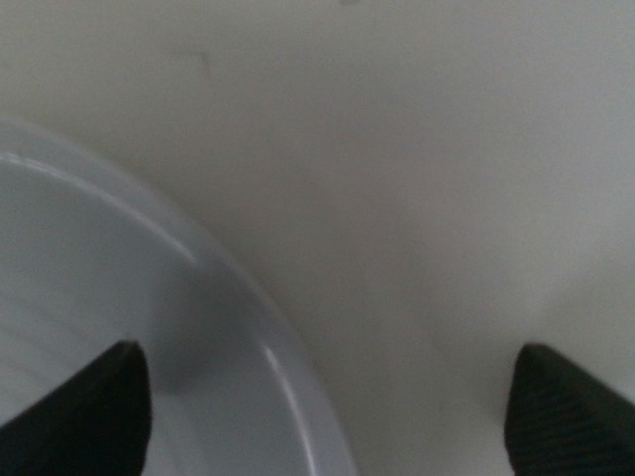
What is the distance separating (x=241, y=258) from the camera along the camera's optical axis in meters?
0.124

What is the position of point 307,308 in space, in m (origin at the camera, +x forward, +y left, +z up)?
(0.124, 0.002, -0.015)

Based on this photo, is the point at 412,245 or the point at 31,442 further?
the point at 412,245

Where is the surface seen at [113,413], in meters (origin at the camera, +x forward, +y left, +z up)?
(0.100, 0.035, -0.030)

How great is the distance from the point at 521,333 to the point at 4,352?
0.365 feet

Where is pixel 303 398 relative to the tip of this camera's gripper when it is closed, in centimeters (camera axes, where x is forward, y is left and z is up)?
(0.8, 0.4, -0.2)

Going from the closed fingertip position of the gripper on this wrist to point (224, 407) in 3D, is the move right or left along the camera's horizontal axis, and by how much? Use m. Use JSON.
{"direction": "left", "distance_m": 0.021}

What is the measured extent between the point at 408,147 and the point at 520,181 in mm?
22

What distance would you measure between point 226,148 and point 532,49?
0.199 ft

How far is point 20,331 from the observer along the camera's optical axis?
0.130m

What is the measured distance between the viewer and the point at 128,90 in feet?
0.394

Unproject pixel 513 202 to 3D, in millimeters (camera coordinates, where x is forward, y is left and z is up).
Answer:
(118, -38, 7)

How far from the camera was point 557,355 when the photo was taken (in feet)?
0.382

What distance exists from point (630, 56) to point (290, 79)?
62 mm

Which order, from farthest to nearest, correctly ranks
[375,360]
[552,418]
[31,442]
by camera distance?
[375,360] > [552,418] > [31,442]

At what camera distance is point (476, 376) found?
0.406 ft

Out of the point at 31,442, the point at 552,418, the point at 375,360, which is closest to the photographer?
the point at 31,442

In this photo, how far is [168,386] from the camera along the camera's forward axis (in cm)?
12.9

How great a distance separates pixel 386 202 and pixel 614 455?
57 mm

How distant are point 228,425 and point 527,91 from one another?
91 mm

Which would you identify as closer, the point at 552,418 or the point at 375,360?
the point at 552,418

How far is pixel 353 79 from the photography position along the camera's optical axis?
0.116 m

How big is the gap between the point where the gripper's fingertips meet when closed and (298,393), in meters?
0.010

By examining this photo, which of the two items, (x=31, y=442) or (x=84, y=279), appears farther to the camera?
(x=84, y=279)

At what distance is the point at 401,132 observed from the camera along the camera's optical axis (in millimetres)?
117

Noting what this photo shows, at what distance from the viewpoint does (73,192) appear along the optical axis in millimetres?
124
